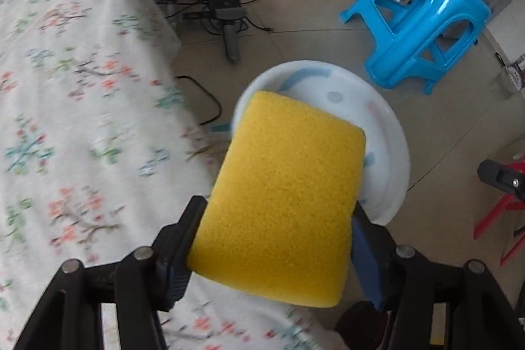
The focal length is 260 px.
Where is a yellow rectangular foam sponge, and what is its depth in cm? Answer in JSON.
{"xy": [274, 232], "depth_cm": 8.8}
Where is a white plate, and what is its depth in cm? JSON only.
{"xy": [326, 86], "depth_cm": 30.4}
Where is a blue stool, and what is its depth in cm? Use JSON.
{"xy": [404, 38], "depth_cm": 70.5}
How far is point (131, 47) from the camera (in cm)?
19.2
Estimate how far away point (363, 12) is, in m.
0.828
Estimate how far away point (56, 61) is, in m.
0.159
